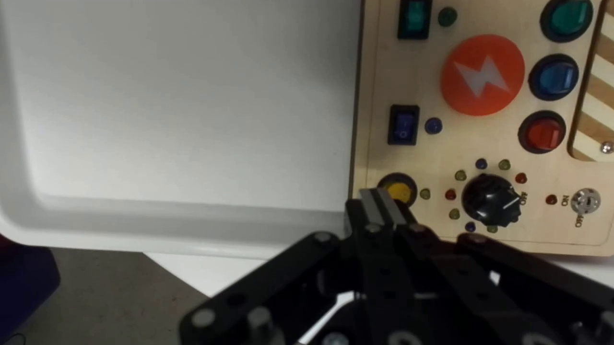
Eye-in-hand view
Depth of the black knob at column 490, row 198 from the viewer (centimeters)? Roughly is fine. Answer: about 19 cm
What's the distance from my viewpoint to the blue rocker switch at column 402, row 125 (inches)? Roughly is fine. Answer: about 8 in
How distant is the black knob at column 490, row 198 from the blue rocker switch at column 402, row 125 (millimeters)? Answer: about 61 mm
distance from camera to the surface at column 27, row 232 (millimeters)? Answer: about 228 mm
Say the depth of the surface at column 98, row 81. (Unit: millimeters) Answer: about 220 mm
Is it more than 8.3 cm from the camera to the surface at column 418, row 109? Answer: yes
